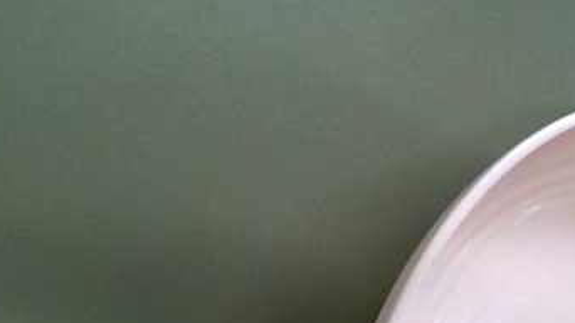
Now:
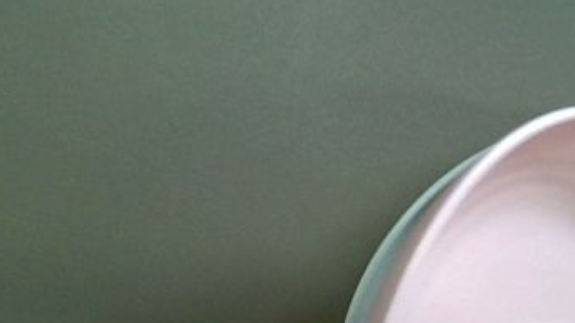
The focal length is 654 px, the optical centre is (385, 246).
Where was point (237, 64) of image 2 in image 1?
[309, 81]
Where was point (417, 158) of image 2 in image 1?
[469, 155]
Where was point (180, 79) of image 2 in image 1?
[260, 98]
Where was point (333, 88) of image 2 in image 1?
[394, 97]
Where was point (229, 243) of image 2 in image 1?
[310, 239]
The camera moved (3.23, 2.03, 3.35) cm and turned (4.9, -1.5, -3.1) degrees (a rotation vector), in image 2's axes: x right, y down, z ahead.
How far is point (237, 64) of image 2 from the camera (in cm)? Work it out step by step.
Same point in image 1: (309, 81)
Lens distortion: small
With the camera's turn undone = (309, 81) rotated by (-4.9, 1.5, 3.1) degrees = (335, 136)
Shift in x = 335 - 237 = 98 px
Pixels from centre = 335 - 385 = -50 px
Depth = (focal length * move right - pixels from centre * move ahead) / shift = (654 * 3.23 - (-50) * 3.35) / 98 = (2112.42 - (-167.5)) / 98 = 2279.92 / 98 = 23.3 cm
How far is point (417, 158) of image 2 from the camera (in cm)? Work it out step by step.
Same point in image 1: (469, 155)
Lens distortion: small
With the camera's turn undone = (469, 155) rotated by (-4.9, 1.5, 3.1) degrees = (489, 216)
Shift in x = 489 - 417 = 72 px
Pixels from centre = 489 - 385 = 104 px
Depth = (focal length * move right - pixels from centre * move ahead) / shift = (654 * 3.23 - 104 * 3.35) / 72 = (2112.42 - 348.4) / 72 = 1764.02 / 72 = 24.5 cm
